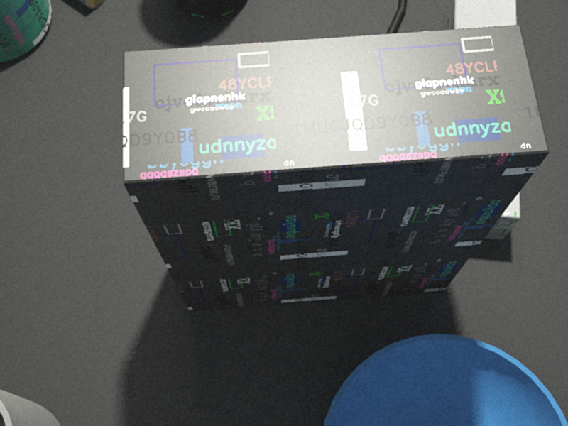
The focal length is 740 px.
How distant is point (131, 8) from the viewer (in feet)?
1.878

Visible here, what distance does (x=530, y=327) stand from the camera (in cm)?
48.1

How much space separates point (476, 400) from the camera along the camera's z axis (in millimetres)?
455

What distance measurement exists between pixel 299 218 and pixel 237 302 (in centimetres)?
15.0

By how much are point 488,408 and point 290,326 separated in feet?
0.435

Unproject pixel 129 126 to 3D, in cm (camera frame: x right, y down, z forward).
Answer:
(-6.2, -3.4, 29.5)

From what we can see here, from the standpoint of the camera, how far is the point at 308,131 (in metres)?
0.294

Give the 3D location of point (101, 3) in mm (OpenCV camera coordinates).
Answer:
(-141, -163, 574)

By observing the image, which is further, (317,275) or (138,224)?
(138,224)

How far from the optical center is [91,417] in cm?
46.2

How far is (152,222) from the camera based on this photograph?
0.329m

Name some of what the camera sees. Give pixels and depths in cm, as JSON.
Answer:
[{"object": "box", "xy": [327, 160], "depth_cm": 29.0}]

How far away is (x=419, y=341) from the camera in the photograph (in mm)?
434

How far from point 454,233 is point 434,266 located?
0.192 ft

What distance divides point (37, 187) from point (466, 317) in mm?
307

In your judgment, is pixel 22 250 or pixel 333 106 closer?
pixel 333 106

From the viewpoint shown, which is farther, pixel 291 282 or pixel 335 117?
pixel 291 282

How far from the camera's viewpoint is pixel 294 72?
11.98 inches
